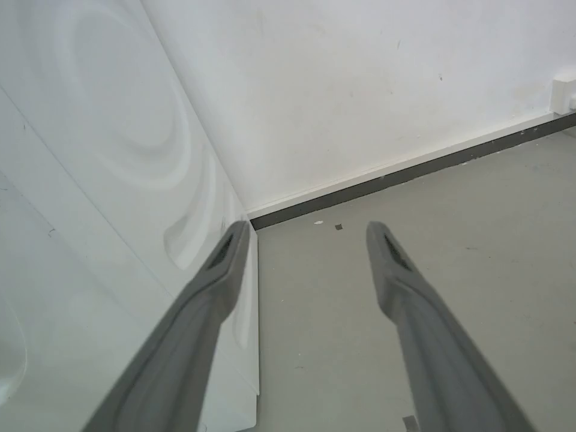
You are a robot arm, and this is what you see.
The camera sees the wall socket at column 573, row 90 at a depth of 68 cm.
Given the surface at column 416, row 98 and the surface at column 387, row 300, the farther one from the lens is the surface at column 416, row 98.
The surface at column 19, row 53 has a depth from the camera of 23 cm.
